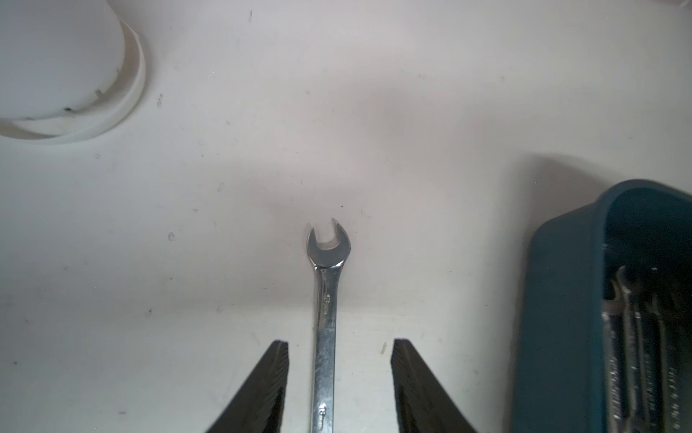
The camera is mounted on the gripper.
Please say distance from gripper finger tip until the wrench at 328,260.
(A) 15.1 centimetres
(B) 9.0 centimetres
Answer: (B)
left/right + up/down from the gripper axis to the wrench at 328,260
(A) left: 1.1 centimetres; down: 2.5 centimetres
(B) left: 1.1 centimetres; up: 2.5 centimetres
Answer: (A)
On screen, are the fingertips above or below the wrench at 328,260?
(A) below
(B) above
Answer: (A)
